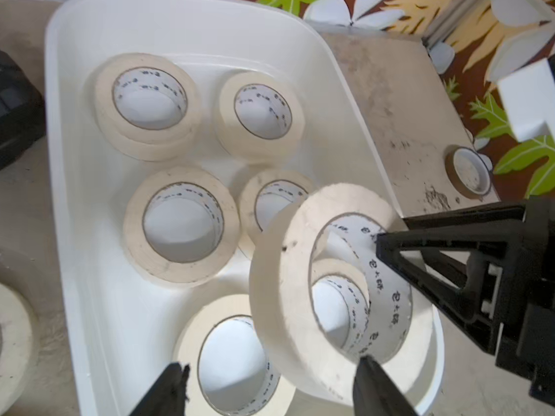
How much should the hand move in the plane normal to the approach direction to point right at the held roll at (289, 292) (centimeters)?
Right 0.6 centimetres, down 2.8 centimetres
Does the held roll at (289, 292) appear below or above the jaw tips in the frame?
Above
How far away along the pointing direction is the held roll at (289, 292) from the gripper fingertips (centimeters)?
6.5 centimetres
